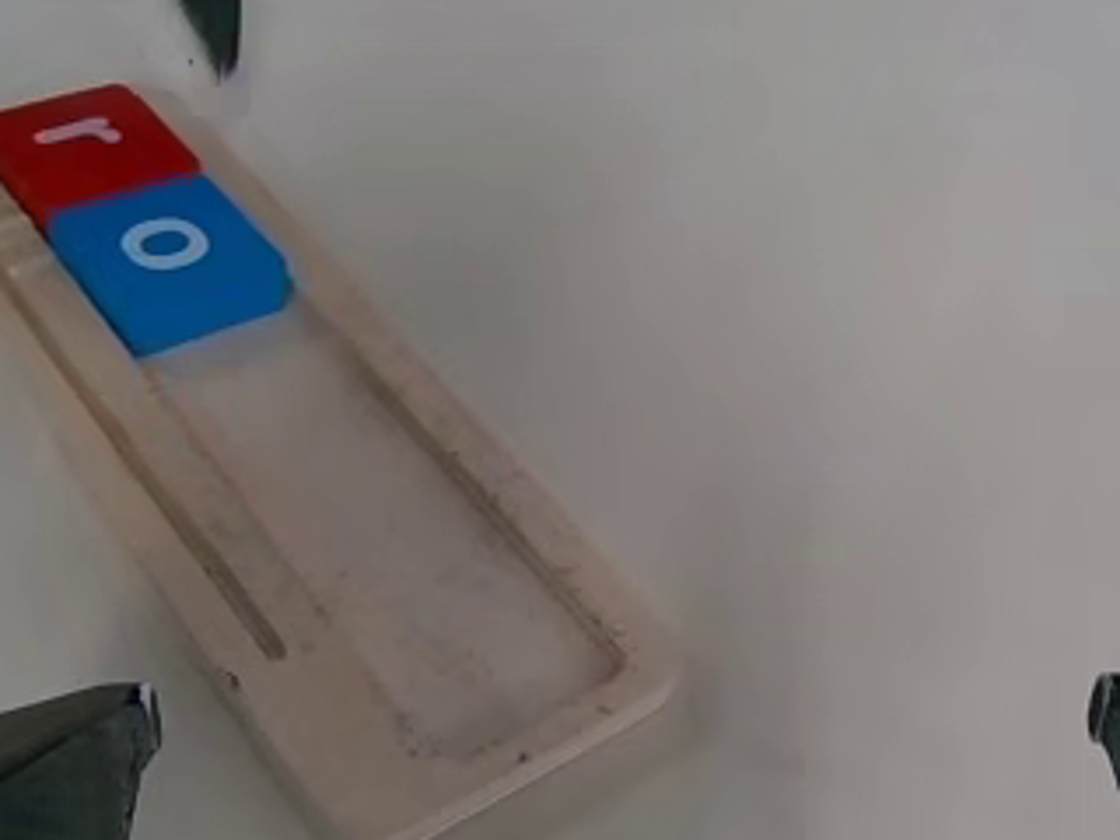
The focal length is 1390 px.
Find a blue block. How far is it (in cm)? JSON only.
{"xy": [169, 253], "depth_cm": 24.6}
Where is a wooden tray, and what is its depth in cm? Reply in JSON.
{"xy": [386, 593], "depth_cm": 21.1}
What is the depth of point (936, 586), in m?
0.234
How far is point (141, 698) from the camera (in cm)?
10.2
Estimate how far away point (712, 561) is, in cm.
23.4
